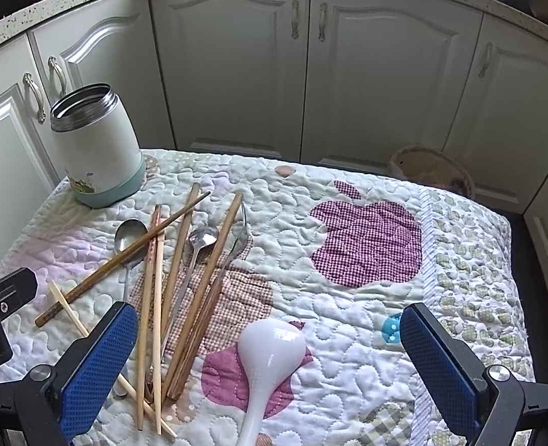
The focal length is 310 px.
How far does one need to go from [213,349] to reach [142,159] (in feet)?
0.847

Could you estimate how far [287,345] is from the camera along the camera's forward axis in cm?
23.9

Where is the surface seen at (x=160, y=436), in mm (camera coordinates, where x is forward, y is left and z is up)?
(187, 85, -163)

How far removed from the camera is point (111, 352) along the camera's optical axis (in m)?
0.089

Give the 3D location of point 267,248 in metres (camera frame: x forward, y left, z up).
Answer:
(0.310, 0.006, -0.026)

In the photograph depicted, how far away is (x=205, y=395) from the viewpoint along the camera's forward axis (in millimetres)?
215

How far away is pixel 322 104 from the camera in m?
0.869

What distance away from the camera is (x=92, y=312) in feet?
0.834

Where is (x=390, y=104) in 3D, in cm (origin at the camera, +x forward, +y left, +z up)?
(81.5, -34.0, 34.0)

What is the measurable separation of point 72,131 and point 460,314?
17.10 inches

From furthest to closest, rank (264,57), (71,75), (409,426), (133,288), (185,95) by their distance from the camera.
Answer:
(185,95)
(264,57)
(71,75)
(133,288)
(409,426)

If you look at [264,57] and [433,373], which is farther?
[264,57]

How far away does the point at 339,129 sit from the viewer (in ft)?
3.027

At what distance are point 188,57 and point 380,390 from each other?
0.938 m

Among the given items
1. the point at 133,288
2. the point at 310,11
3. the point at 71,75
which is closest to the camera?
the point at 133,288

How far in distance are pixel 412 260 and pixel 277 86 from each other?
714mm

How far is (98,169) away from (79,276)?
122mm

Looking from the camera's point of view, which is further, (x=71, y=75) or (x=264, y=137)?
(x=264, y=137)

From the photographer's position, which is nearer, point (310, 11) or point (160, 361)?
point (160, 361)

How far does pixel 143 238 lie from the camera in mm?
298

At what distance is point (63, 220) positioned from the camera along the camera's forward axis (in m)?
0.330

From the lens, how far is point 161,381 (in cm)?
21.7

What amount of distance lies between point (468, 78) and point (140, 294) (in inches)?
36.04
